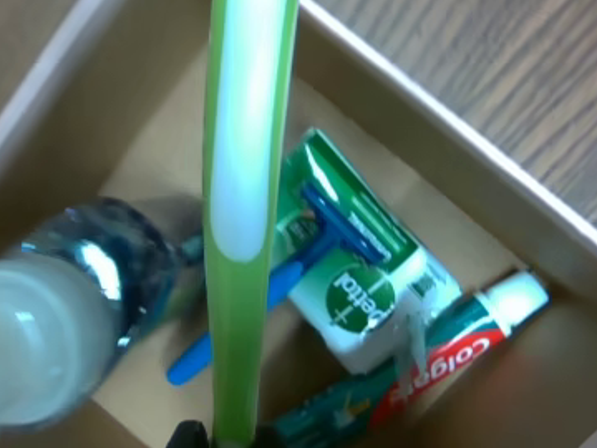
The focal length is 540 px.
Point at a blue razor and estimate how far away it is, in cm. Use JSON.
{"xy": [339, 236], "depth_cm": 21.2}
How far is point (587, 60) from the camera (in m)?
0.217
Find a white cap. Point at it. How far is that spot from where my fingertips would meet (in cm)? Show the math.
Where the fingertips would meet: at (230, 447), depth ≈ 9.5 cm
White cap: at (516, 296), depth ≈ 21.7 cm
Ahead = object depth - fingertip depth = 21.7 - 9.5 = 12.2 cm
Right of the fingertips ≈ 11.5 cm
Down from the fingertips ≈ -1.8 cm
Total distance = √(ahead² + right² + down²) = √(12.2² + 11.5² + (-1.8)²) = 16.9 cm
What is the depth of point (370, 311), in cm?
21.3
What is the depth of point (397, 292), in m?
0.210
